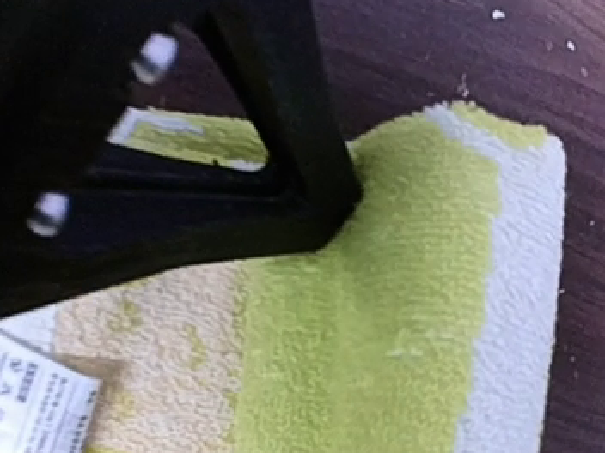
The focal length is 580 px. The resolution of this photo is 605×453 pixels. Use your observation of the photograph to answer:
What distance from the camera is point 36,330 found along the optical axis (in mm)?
116

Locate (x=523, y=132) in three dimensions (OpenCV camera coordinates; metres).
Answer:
(0.039, -0.017, 0.099)

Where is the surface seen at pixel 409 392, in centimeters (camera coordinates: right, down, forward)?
(1.7, 2.6, 8.8)

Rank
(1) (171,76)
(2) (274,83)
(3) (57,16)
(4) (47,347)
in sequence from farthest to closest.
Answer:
(1) (171,76), (4) (47,347), (2) (274,83), (3) (57,16)

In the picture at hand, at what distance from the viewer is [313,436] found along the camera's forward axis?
10.8 centimetres

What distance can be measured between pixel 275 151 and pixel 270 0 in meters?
0.037

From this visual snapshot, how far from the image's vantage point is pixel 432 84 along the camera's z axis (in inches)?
5.46

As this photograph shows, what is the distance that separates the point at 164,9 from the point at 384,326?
6.3cm

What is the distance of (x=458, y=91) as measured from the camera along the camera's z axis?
0.138 m

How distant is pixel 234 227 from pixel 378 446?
0.139 ft

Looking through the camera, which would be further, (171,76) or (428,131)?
(171,76)

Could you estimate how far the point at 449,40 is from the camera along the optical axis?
0.462ft

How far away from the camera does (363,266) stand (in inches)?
4.22

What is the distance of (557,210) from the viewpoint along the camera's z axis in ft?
0.314

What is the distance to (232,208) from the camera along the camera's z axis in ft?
0.314

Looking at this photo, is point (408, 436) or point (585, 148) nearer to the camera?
point (408, 436)

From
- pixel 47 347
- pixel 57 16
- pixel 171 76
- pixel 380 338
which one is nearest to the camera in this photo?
pixel 57 16

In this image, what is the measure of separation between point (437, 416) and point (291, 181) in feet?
0.156

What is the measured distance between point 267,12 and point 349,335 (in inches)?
2.45

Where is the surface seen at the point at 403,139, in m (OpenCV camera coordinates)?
(0.019, -0.016, 0.107)

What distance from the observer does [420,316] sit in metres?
0.091

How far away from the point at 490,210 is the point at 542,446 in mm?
68

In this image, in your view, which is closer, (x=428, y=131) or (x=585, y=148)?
(x=428, y=131)
